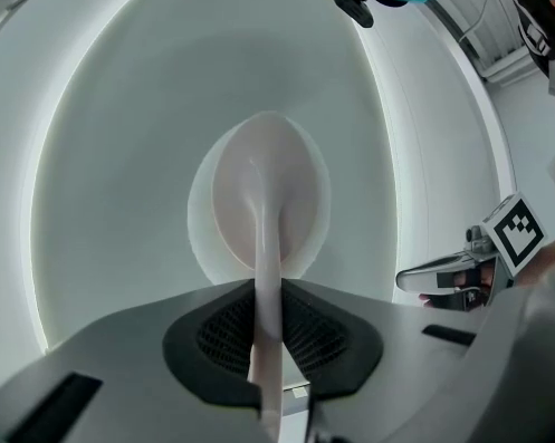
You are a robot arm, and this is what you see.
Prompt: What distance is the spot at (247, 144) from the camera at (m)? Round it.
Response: 0.10 metres

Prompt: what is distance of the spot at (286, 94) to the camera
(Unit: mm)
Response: 256 millimetres

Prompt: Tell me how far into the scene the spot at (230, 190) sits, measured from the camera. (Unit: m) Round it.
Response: 0.11 metres

